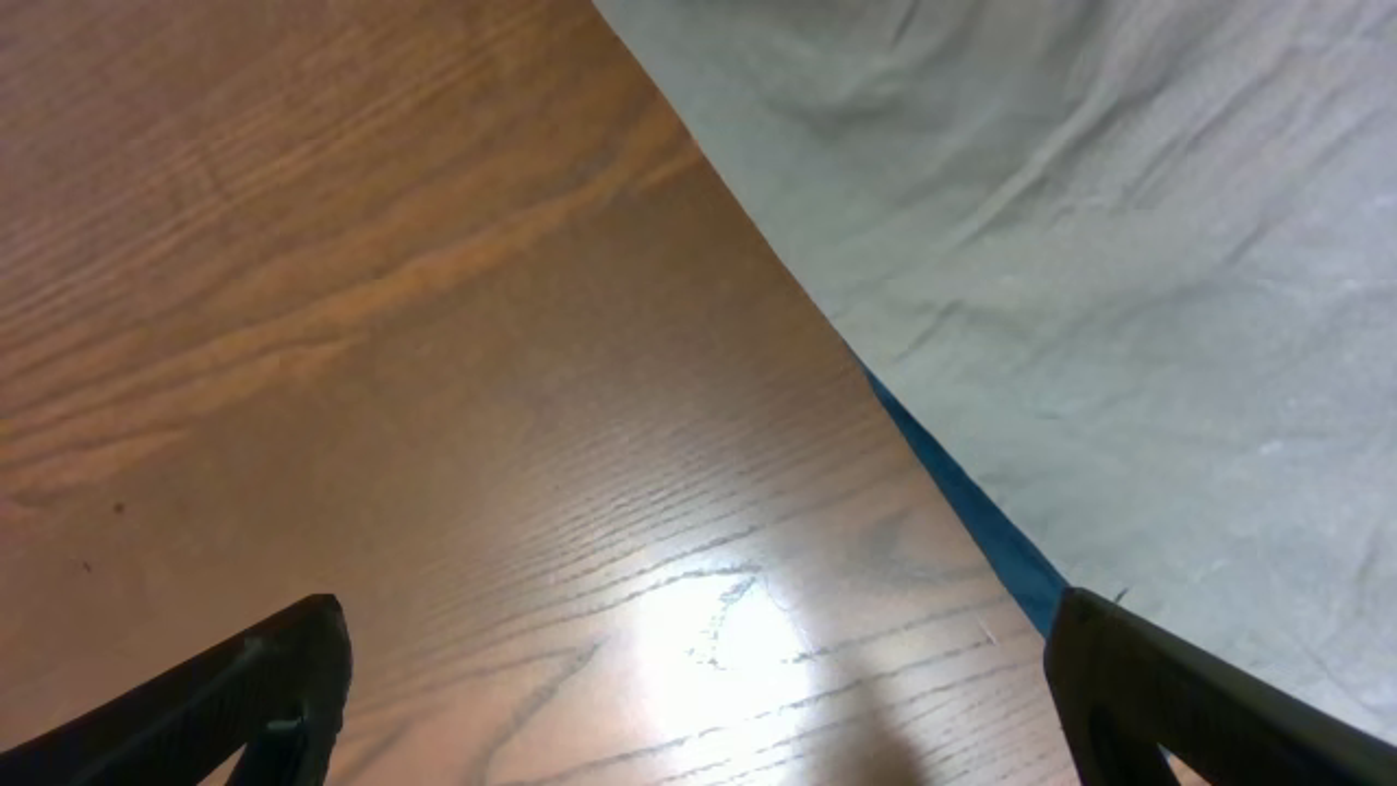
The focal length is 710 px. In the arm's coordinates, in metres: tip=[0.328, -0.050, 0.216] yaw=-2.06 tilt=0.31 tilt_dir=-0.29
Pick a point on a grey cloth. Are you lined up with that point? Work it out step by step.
Grey cloth: pixel (1064, 186)
Spot straight below the gripper: (726, 405)
Error right in the picture ≈ 0.138 m
Error up in the picture ≈ 0.095 m
Picture right, in the arm's axes = (cos(yaw), sin(yaw)) = (cos(-2.06), sin(-2.06)) = (-0.470, -0.883)
Picture up, in the arm's axes = (-sin(yaw), cos(yaw)) = (0.883, -0.470)
Move = error right × picture right + error up × picture up = 0.138 × (-0.470, -0.883) + 0.095 × (0.883, -0.470) = (0.019, -0.167) m
Goal = tip + move = (0.328, -0.050) + (0.019, -0.167) = (0.347, -0.217) m
Distance to move = √(0.019² + (-0.167)²) = 0.168 m
Lined up (within 0.02 m)? 0.168 ≥ 0.02, so no
